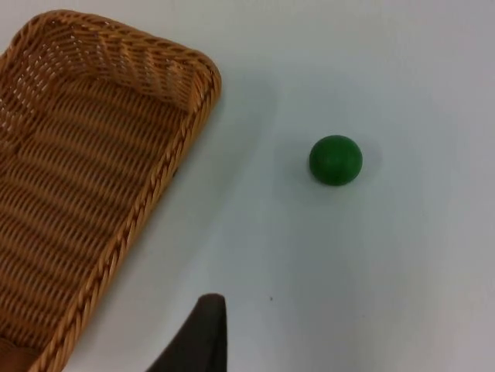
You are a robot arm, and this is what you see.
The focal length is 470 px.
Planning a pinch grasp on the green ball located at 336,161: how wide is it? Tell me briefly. It measures about 4.4 cm.
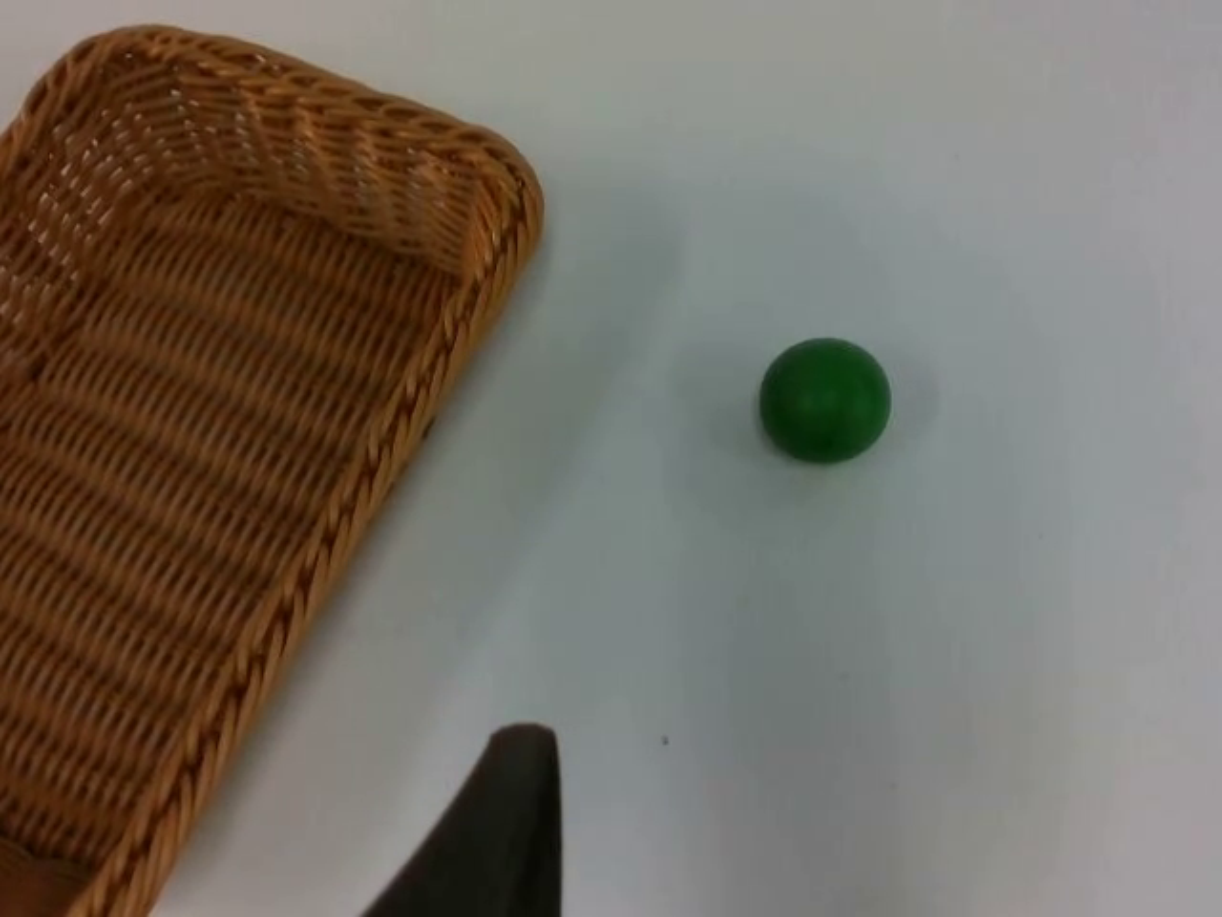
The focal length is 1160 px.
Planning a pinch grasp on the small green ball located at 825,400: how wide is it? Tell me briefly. It measures about 4.3 cm.
